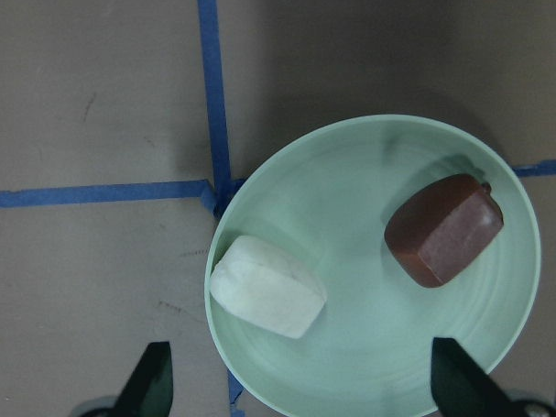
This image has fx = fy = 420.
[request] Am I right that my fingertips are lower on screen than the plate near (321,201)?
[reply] yes
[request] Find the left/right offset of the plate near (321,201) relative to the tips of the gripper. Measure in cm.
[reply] right 2.0 cm
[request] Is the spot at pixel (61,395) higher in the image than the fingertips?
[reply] no
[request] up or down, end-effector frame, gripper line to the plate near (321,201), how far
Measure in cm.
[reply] up 4.6 cm
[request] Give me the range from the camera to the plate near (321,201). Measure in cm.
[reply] about 25.0 cm
